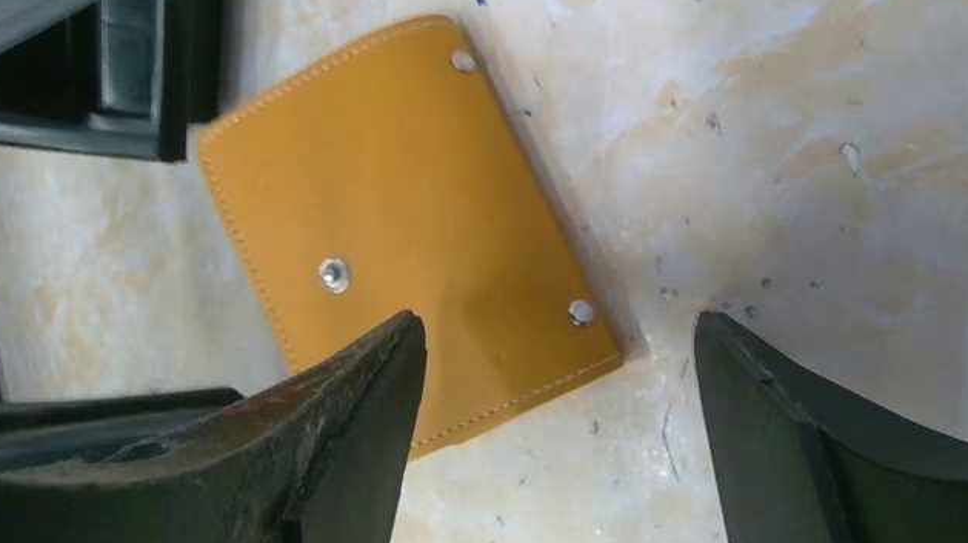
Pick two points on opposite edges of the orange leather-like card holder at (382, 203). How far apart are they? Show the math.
Real size ≈ 10.5 cm
Edges: (313, 64), (489, 429)
Size in pixels = √((489 - 313)² + (429 - 64)²) = 405 px
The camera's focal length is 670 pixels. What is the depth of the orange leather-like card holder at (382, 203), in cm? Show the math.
Distance = focal length × real size / size in pixels = 670 × 10.5 / 405 = 17.4 cm
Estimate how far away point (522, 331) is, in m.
0.16
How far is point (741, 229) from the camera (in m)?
0.15
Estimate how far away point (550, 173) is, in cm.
17.5
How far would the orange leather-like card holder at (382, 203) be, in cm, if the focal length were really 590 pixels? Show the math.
Distance = focal length × real size / size in pixels = 590 × 10.5 / 405 = 15.3 cm
